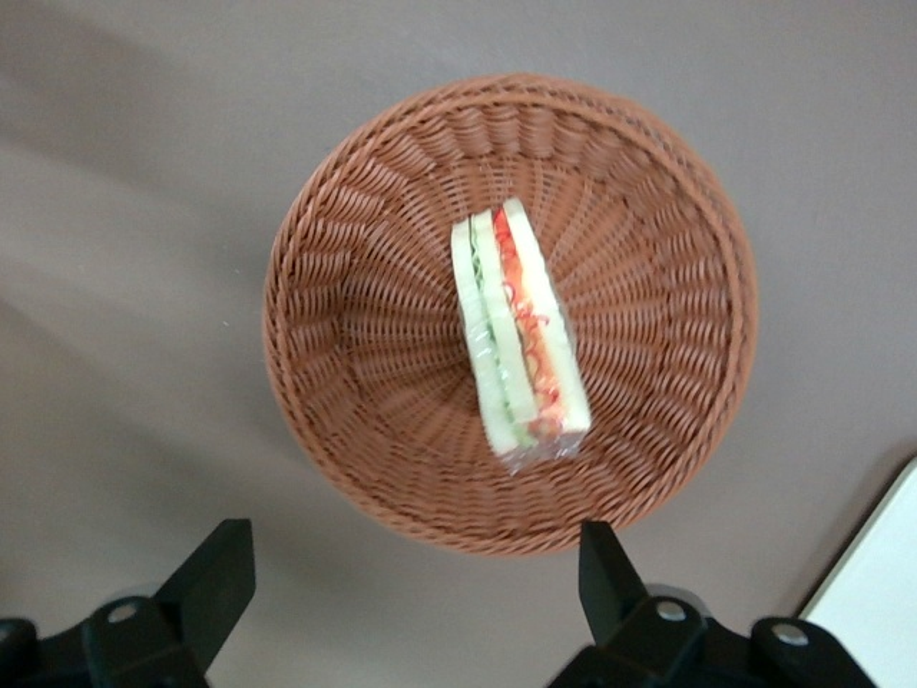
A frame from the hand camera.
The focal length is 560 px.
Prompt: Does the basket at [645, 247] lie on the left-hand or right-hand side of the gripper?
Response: right

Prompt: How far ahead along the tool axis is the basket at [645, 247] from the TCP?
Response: about 20.5cm

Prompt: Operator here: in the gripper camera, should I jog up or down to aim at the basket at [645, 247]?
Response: up

